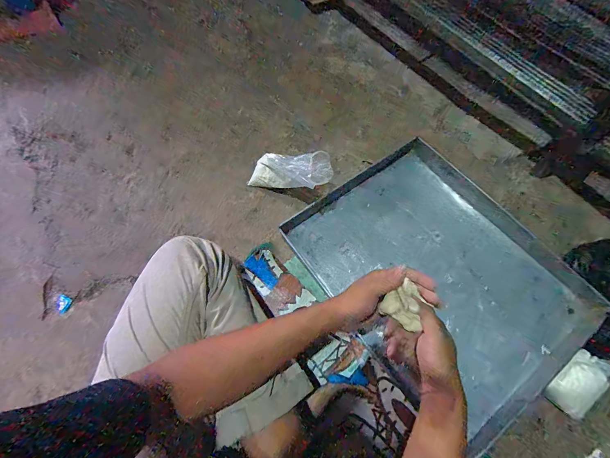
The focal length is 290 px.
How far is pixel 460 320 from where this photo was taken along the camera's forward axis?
0.577 metres

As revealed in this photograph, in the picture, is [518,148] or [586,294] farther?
[518,148]

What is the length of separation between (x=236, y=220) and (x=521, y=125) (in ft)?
2.355

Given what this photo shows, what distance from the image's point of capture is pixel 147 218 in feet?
2.164

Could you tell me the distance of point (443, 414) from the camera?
357mm

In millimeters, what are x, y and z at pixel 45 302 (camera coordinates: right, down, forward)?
(-498, 142, 564)

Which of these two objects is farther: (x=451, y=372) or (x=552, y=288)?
(x=552, y=288)

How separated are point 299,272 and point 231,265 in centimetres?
16.4

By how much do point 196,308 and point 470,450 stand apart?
498 millimetres

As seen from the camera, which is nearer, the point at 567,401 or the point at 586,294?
the point at 567,401

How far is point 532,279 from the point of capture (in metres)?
0.599

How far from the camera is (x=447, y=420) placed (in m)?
0.353

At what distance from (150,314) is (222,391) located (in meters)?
0.156

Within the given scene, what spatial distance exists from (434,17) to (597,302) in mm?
709

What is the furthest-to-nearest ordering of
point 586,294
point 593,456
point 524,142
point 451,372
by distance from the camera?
1. point 524,142
2. point 586,294
3. point 593,456
4. point 451,372

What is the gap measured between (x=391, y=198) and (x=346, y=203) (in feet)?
0.356

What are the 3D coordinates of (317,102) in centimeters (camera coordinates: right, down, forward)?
(3.4, -34.0, 79.2)

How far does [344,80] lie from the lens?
81.9cm

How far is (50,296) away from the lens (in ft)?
1.873

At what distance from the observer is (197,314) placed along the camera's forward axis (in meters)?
0.433

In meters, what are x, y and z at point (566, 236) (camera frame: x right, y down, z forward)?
(0.579, 0.018, 0.651)

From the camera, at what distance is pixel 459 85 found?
2.475 feet

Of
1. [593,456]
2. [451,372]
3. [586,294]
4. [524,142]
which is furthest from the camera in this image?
[524,142]
